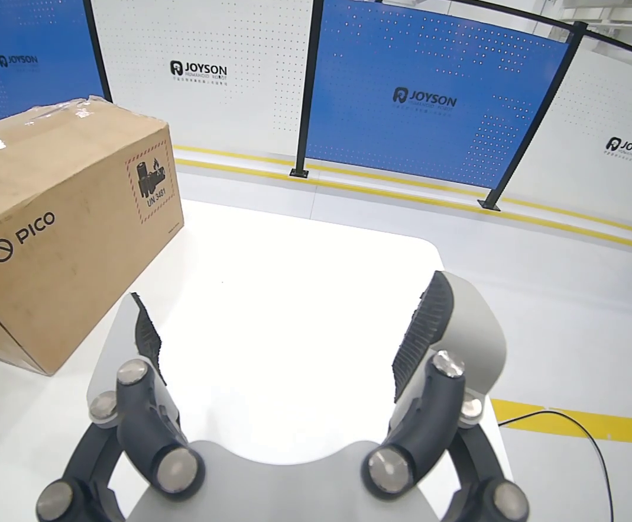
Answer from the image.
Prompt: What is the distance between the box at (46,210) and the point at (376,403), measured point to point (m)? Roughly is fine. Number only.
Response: 0.4

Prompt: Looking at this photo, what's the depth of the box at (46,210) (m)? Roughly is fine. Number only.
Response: 0.2

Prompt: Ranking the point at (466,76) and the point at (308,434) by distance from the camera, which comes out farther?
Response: point at (466,76)

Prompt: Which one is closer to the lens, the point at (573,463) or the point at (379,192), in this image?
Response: point at (573,463)

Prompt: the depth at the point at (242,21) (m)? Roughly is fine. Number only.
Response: 1.7

